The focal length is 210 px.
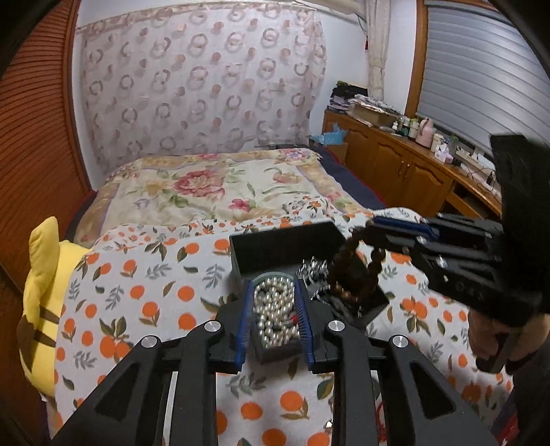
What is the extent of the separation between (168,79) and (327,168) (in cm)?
152.8

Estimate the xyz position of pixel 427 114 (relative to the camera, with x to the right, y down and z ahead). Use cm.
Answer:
(136.3, -106.4, 129.6)

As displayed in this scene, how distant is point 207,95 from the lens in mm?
1510

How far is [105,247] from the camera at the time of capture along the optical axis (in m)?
0.343

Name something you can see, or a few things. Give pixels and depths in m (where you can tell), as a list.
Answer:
- black box (285,245): 0.253 m
- pearl strand (275,316)

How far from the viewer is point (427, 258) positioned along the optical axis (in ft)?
0.336

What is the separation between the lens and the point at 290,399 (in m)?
0.150

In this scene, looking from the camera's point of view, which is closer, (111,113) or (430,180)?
(430,180)

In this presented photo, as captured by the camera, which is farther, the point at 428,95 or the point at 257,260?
the point at 428,95

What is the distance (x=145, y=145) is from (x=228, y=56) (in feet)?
3.588

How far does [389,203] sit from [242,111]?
5.030 ft

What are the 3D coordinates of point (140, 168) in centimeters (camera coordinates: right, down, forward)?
(-76.6, -37.0, 98.8)

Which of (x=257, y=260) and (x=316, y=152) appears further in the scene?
(x=316, y=152)

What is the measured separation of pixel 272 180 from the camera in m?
1.057

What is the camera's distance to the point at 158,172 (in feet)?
3.347

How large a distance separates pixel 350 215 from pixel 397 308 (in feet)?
0.650

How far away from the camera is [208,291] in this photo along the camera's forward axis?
0.764 feet

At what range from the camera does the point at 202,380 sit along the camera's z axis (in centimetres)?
5.1
